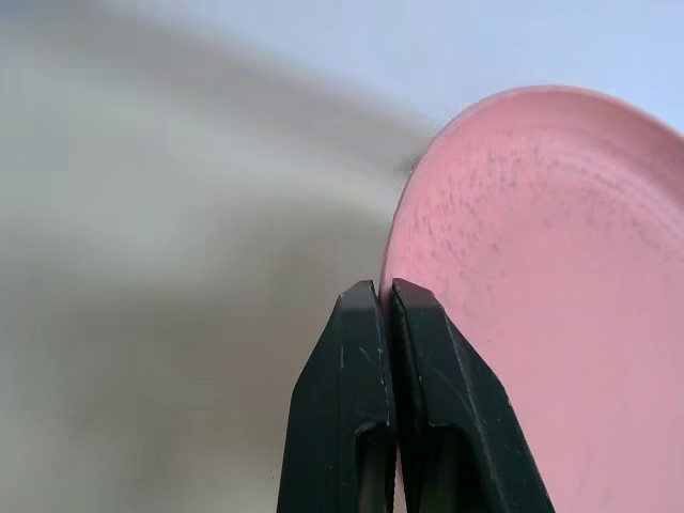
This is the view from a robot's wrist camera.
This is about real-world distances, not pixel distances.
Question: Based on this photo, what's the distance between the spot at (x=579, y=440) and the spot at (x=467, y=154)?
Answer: The direct distance between the spot at (x=579, y=440) and the spot at (x=467, y=154) works out to 9.9 cm.

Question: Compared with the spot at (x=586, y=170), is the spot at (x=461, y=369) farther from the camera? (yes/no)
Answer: No

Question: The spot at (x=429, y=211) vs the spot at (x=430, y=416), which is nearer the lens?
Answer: Of the spot at (x=430, y=416) and the spot at (x=429, y=211), the one nearer the lens is the spot at (x=430, y=416).

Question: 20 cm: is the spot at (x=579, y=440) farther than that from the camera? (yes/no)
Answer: No

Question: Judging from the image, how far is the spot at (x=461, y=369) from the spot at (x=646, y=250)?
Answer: The distance separating the spot at (x=461, y=369) and the spot at (x=646, y=250) is roughly 15.7 cm.

